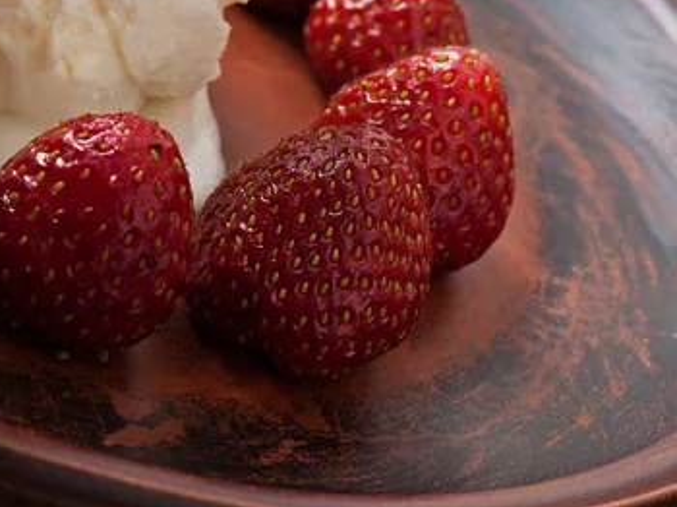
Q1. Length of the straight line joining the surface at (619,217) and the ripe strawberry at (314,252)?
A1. ~7.0 centimeters

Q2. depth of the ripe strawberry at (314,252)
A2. ~30.3 centimeters

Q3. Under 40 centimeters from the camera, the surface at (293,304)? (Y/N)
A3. Y

